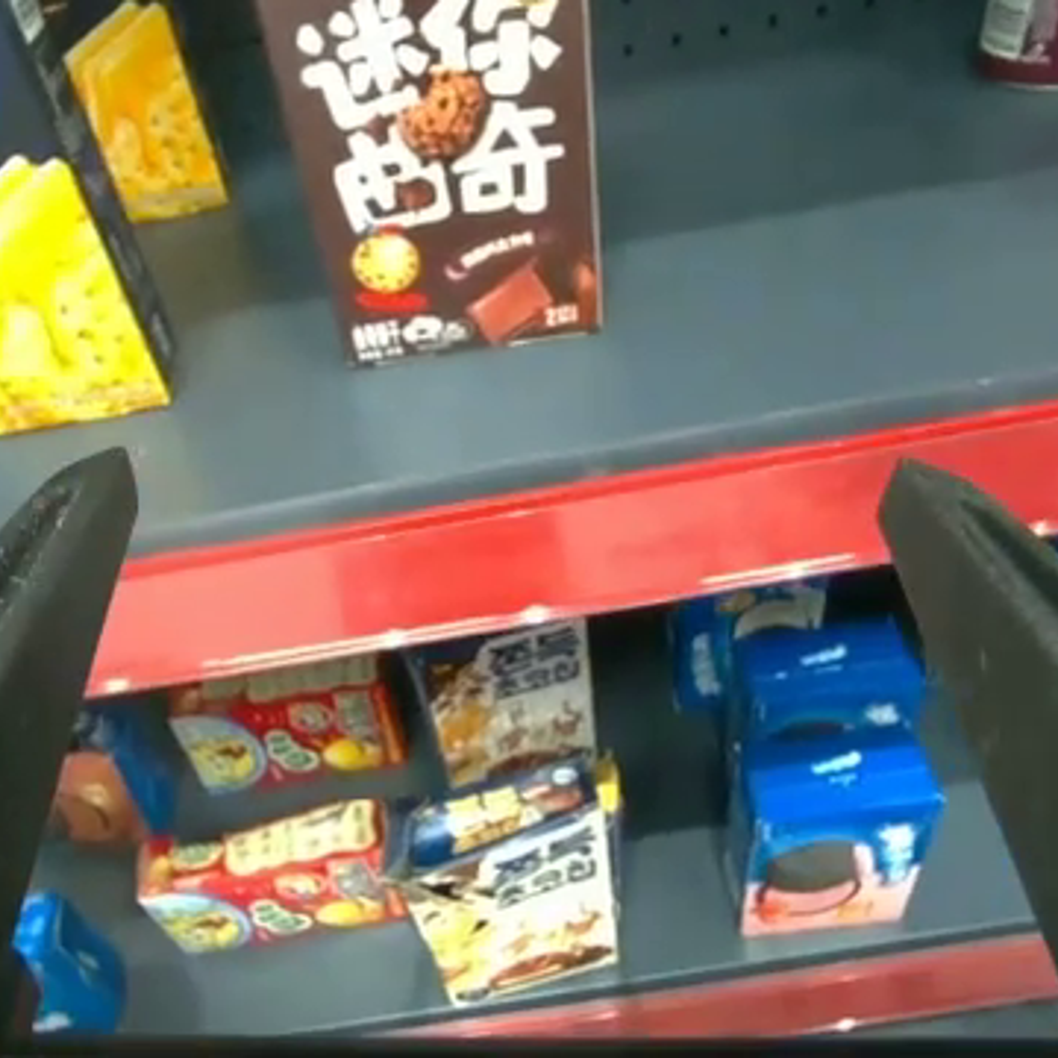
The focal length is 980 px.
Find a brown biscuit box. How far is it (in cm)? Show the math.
Position in the image: (436, 86)
Edges: (305, 183), (592, 166)
Span in the image = √((592 − 305)² + (183 − 166)²) = 288 px
Physical span ≈ 8.8 cm
Depth = focal length × physical span / span in the image = 980 × 8.8 / 288 = 29.9 cm
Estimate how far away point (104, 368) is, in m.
0.328
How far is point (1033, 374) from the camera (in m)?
0.290
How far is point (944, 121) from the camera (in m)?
0.415
